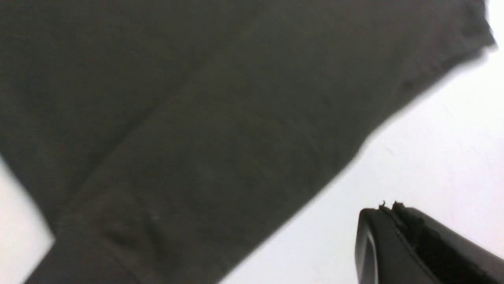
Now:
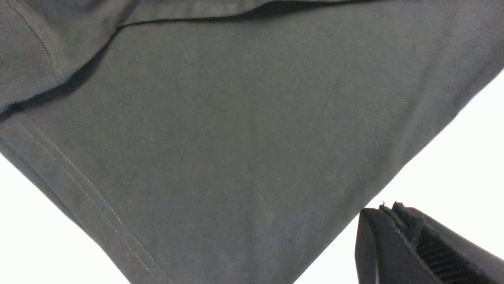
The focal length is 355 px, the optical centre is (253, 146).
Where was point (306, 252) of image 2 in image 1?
[236, 237]
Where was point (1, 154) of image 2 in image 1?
out of view
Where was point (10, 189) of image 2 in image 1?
out of view
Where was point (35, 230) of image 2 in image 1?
out of view
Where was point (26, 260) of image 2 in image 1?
out of view
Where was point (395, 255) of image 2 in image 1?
on the gripper
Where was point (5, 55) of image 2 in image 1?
out of view
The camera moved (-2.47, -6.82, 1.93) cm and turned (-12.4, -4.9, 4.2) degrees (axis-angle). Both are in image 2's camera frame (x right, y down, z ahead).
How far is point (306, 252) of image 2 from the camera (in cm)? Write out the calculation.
In image 1: (236, 237)
Lens distortion: small
Without the rotation = (236, 237) rotated by (12.4, 4.9, -4.2) degrees = (270, 158)
Disparity in y = 158 − 252 = -94 px
Pixels from centre = 158 − 146 = 12 px
Depth = (focal length × move down − pixels from centre × move ahead) ÷ disparity = (355 × (-6.82) − 12 × 1.93) ÷ (-94) = (-2421.1 − 23.16) ÷ (-94) = -2444.26 ÷ (-94) = 26.0 cm
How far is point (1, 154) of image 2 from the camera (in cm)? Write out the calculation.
In image 1: out of view, so can't triangulate
Depth ≈ 24.9 cm
